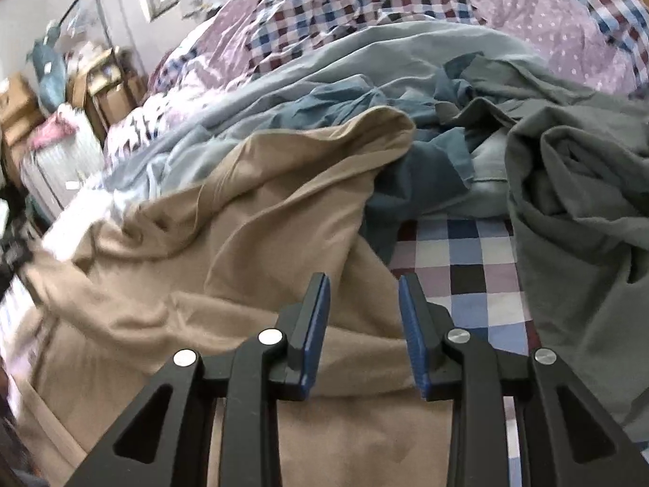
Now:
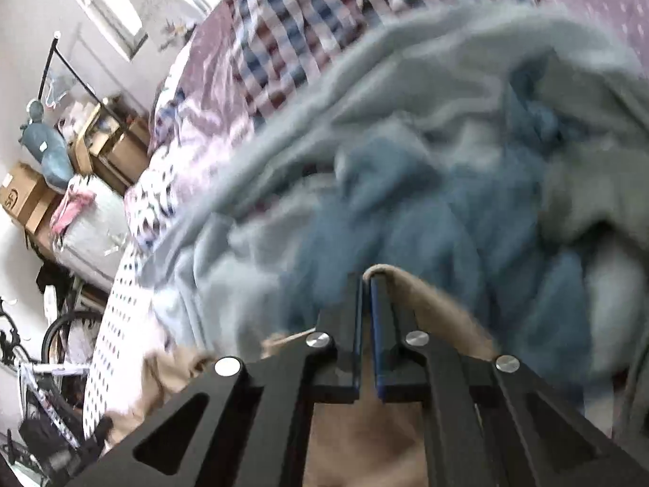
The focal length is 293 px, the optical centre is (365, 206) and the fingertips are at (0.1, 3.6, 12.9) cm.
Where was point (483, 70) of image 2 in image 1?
[429, 61]
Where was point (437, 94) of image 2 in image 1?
[392, 72]
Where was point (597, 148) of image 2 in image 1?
[501, 104]
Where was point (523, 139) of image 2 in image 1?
[444, 97]
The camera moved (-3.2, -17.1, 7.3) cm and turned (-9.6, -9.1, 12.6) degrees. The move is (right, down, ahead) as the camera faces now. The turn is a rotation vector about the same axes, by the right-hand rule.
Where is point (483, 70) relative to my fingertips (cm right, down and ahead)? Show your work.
In image 1: (429, 61)
Lens distortion: too large to triangulate
Depth by eye: about 27.6 cm
Right of the camera: about 12.9 cm
Down from the camera: about -14.8 cm
Offset = (right, down, depth) - fingertips = (12.9, -14.8, 27.6) - (0.1, 3.6, 12.9) = (12.8, -18.4, 14.7) cm
If I closed now, would that point be between the fingertips? no
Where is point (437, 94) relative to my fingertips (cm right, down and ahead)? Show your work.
In image 1: (392, 72)
Lens distortion: too large to triangulate
Depth by eye: about 30.4 cm
Right of the camera: about 8.1 cm
Down from the camera: about -12.5 cm
Offset = (right, down, depth) - fingertips = (8.1, -12.5, 30.4) - (0.1, 3.6, 12.9) = (8.0, -16.1, 17.5) cm
If I closed now, would that point be between the fingertips? no
